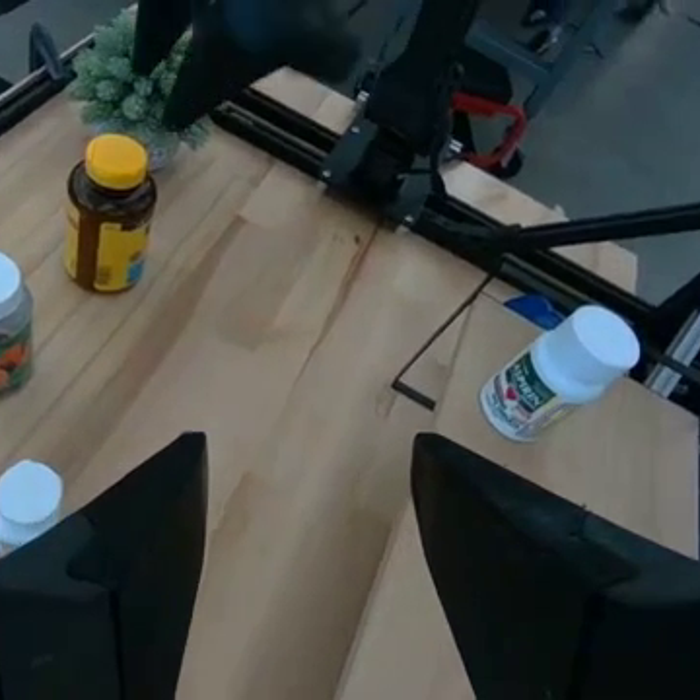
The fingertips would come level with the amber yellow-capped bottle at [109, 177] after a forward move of 0.40 metres.
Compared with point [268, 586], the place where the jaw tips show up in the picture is higher.
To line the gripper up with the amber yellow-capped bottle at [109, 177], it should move 0.13 metres to the left and 0.02 metres up.
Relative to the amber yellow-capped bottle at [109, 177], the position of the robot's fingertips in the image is lower.
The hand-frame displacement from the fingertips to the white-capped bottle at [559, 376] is 0.17 metres to the right, 0.09 metres down and 0.26 metres forward.
